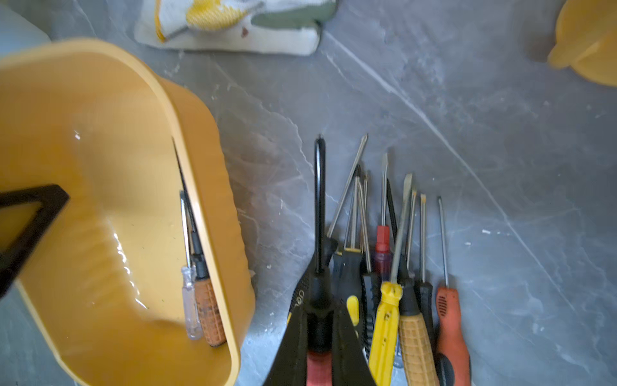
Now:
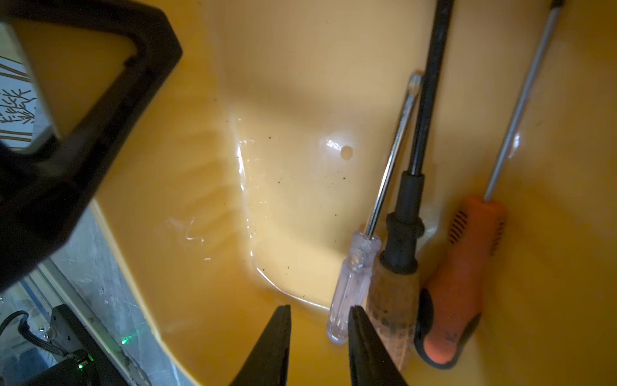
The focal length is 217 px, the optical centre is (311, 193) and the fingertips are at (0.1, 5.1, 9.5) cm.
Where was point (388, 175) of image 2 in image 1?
[187, 234]
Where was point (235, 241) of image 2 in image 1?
[122, 291]
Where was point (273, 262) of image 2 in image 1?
[153, 301]
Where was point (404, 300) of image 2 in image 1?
[205, 293]
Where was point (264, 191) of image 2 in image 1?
[136, 255]
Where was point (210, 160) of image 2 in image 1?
[97, 243]
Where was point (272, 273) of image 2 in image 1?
[153, 309]
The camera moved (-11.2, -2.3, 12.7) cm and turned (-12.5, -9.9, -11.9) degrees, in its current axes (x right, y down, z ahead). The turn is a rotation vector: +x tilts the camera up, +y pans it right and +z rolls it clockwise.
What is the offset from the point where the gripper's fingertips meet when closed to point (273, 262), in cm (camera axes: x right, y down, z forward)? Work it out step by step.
Match in image 1: (153, 301)
Lens distortion: small
Corrected for the turn = (153, 301) rotated by (12.5, 9.9, 11.9) degrees = (201, 215)
Disparity in x = 201 − 273 = -72 px
Pixels from centre = 201 − 311 = -110 px
Depth = (focal length × move right − pixels from centre × move ahead) ÷ disparity = (217 × (-11.2) − (-110) × 12.7) ÷ (-72) = (-2430.4 − (-1397)) ÷ (-72) = -1033.4 ÷ (-72) = 14.4 cm
Right of the camera ≈ -2.5 cm
Down from the camera ≈ 4.3 cm
Offset = (right, down, depth) − fingertips = (-2.5, 4.3, 14.4) − (0.1, 5.1, 9.5) = (-2.6, -0.8, 4.9) cm
Is that point where the fingertips would close? no
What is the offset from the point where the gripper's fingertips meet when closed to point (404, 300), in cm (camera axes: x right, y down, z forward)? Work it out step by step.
Match in image 1: (205, 293)
Lens distortion: small
Corrected for the turn = (205, 293) rotated by (12.5, 9.9, 11.9) degrees = (242, 219)
Disparity in x = 242 − 404 = -162 px
Pixels from centre = 242 − 311 = -69 px
Depth = (focal length × move right − pixels from centre × move ahead) ÷ disparity = (217 × (-11.2) − (-69) × 12.7) ÷ (-162) = (-2430.4 − (-876.3)) ÷ (-162) = -1554.1 ÷ (-162) = 9.6 cm
Right of the camera ≈ 4.1 cm
Down from the camera ≈ 4.4 cm
Offset = (right, down, depth) − fingertips = (4.1, 4.4, 9.6) − (0.1, 5.1, 9.5) = (4.0, -0.7, 0.1) cm
Is that point where the fingertips would close? maybe
